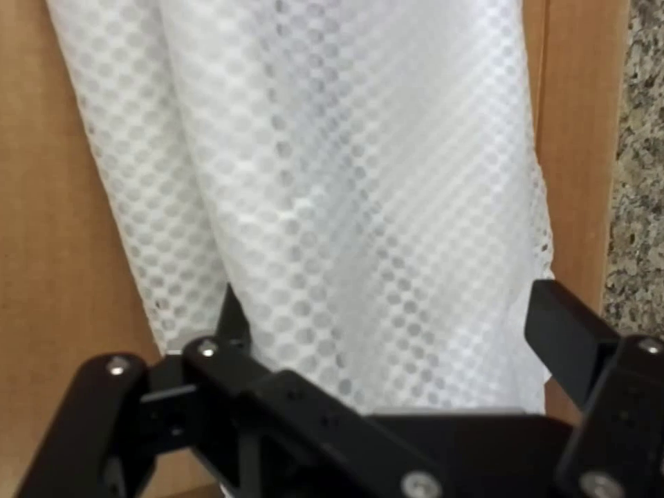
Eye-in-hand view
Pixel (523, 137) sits 8 inches from the camera.
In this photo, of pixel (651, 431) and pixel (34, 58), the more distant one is pixel (34, 58).
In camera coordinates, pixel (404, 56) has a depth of 7 inches.
